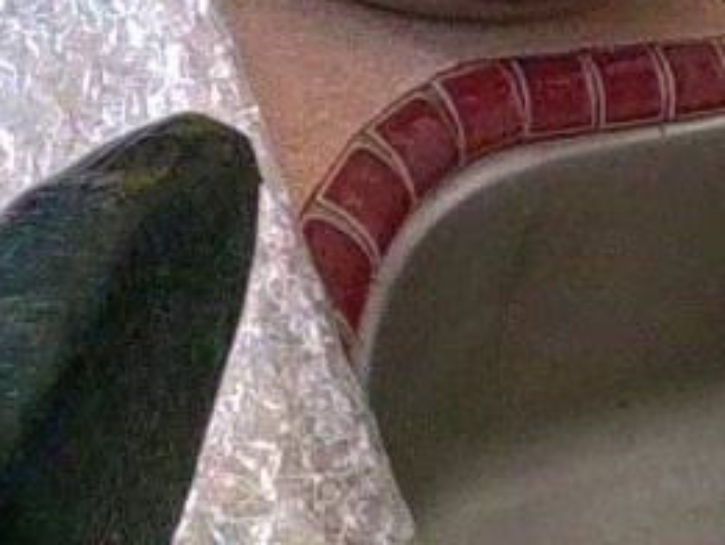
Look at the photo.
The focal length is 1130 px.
Operator: Compute the norm of the vector from point (290, 248) to point (540, 399). I need it in inches.
Robot: 6.1
Operator: Camera distance of point (309, 449), in inches?
Robot: 6.0
Operator: how much farther is point (459, 240) compared to point (290, 248)
I need it in inches.
Robot: 2.5
Operator: Need depth of point (540, 399) from the camera. I need it in inches.
Robot: 12.4
Operator: What's the distance between point (309, 449) and point (365, 129), in inches?
Robot: 3.4
